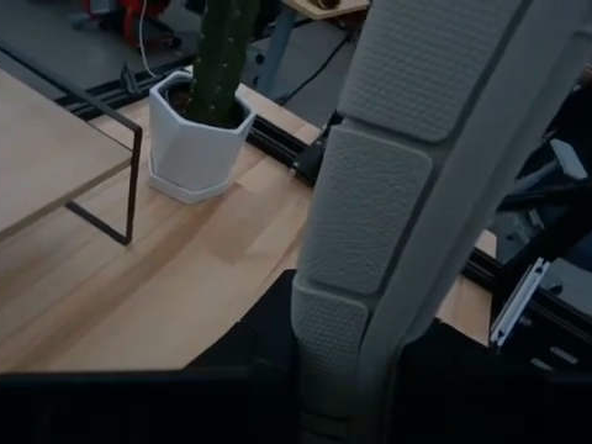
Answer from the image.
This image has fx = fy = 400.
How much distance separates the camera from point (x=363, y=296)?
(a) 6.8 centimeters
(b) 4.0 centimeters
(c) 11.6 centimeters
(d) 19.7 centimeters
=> (a) 6.8 centimeters
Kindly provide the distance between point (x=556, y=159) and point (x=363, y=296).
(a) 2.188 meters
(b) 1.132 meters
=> (a) 2.188 meters
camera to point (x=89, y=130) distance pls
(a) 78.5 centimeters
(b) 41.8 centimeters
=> (b) 41.8 centimeters
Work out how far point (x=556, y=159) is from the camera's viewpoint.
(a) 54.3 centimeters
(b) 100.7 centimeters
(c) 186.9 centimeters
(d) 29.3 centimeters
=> (c) 186.9 centimeters
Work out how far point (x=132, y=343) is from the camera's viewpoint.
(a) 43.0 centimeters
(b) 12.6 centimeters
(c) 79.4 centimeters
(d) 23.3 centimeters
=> (a) 43.0 centimeters
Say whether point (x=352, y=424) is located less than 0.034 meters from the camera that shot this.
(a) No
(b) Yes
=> (a) No
